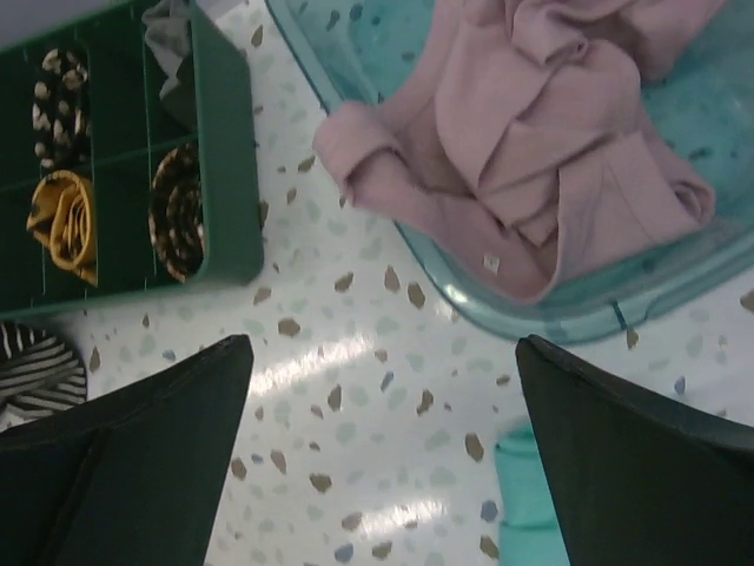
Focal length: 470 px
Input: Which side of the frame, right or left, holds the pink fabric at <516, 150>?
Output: right
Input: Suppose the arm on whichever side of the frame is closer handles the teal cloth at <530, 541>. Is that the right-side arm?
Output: yes
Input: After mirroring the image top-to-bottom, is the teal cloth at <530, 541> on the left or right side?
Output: right
